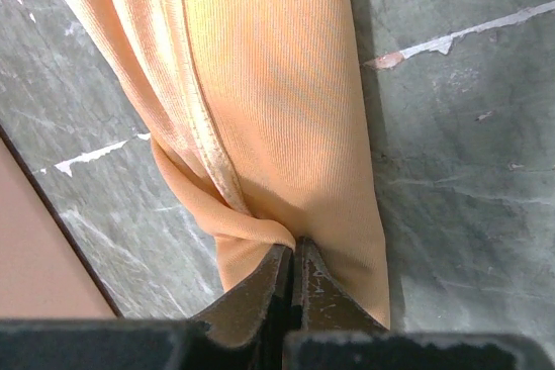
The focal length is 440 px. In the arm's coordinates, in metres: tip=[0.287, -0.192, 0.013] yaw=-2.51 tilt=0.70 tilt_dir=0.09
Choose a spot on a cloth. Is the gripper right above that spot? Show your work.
Cloth: pixel (217, 25)
Spot straight below the gripper: (311, 233)
Offset right in the image ≈ -0.015 m
Offset up in the image ≈ 0.071 m
Image right, in the arm's axes = (cos(yaw), sin(yaw)) = (cos(-2.51), sin(-2.51)) = (-0.807, -0.590)
Image up, in the arm's axes = (-sin(yaw), cos(yaw)) = (0.590, -0.807)
Move = offset right × image right + offset up × image up = -0.015 × (-0.807, -0.590) + 0.071 × (0.590, -0.807) = (0.054, -0.048) m
Target = tip + move = (0.287, -0.192) + (0.054, -0.048) = (0.341, -0.240) m
Distance to move = √(0.054² + (-0.048)²) = 0.072 m
Lined up (within 0.02 m)? 0.072 ≥ 0.02, so no
